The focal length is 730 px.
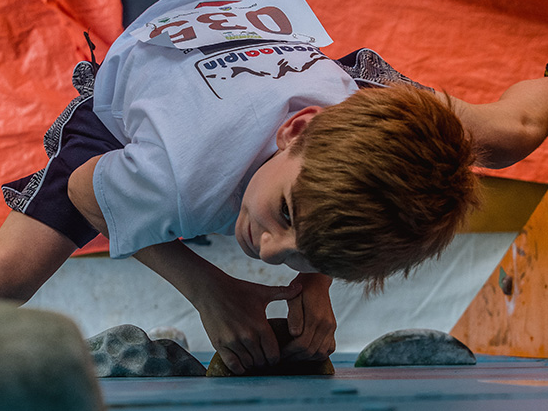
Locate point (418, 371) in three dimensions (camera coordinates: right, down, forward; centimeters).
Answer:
(19, 22, 96)

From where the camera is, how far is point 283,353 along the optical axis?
0.96 m

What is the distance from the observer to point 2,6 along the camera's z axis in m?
1.87

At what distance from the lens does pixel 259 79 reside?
0.94 metres

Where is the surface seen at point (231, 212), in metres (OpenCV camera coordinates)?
(-0.05, 0.01, 0.90)

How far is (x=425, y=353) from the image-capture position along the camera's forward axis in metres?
1.25

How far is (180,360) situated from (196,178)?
26 centimetres

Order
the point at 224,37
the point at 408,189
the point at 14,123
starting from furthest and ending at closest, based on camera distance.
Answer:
the point at 14,123, the point at 224,37, the point at 408,189

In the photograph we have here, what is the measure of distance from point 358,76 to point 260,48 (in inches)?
6.5

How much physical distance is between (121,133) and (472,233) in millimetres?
1222

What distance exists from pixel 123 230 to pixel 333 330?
33cm

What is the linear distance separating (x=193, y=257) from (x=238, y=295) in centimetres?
11

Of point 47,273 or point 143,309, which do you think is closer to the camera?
point 47,273

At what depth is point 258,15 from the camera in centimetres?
117

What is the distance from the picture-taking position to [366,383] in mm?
682

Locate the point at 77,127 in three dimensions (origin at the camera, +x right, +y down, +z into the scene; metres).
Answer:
(-0.32, -0.13, 1.19)

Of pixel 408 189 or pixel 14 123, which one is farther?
pixel 14 123

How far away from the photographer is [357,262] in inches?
29.6

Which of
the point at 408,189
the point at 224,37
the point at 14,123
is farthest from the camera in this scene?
the point at 14,123

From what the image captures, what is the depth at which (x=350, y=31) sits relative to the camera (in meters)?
1.95

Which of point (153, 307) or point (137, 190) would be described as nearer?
point (137, 190)

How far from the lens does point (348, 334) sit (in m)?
2.09

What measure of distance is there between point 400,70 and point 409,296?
0.63m
